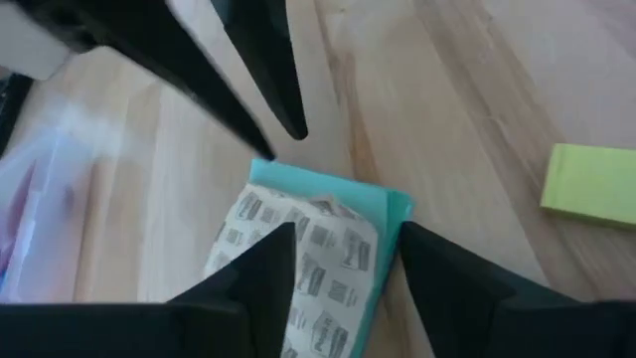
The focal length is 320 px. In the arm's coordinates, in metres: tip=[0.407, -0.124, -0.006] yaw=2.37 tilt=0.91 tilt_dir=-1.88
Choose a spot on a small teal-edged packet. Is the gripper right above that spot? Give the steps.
Small teal-edged packet: at (309, 248)
Spot straight below the gripper: (350, 238)
Gap right in the image ≈ -0.009 m
Gap up in the image ≈ -0.005 m
Image right, in the arm's axes = (cos(yaw), sin(yaw)) = (cos(2.37), sin(2.37)) = (-0.717, 0.697)
Image up, in the arm's axes = (-sin(yaw), cos(yaw)) = (-0.697, -0.717)
Move = gap right · image right + gap up · image up = -0.009 · (-0.717, 0.697) + (-0.005) · (-0.697, -0.717) = (0.010, -0.003) m
New position = tip + move = (0.407, -0.124) + (0.010, -0.003) = (0.417, -0.127) m
Distance to move = √(0.010² + (-0.003)²) = 0.010 m
Lined up (within 0.02 m)? 0.010 < 0.02, so yes
